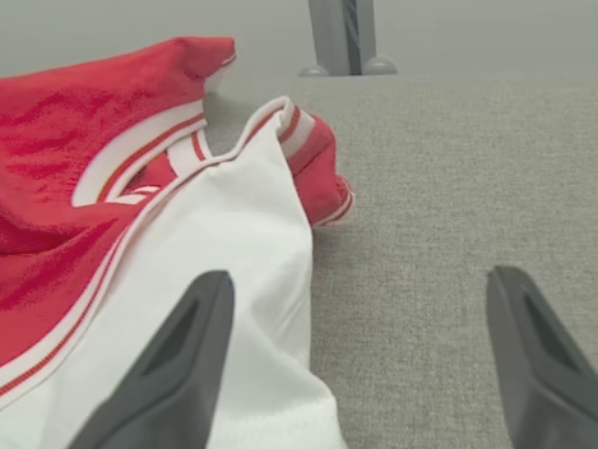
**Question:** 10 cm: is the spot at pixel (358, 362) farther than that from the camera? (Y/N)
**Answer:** Y

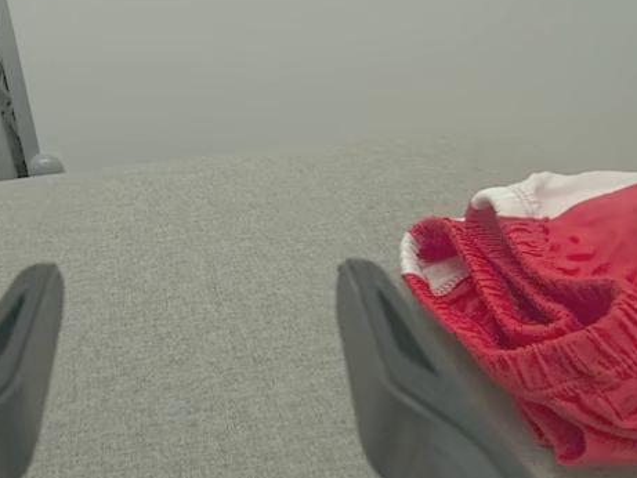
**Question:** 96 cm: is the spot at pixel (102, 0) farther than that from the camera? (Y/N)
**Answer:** N

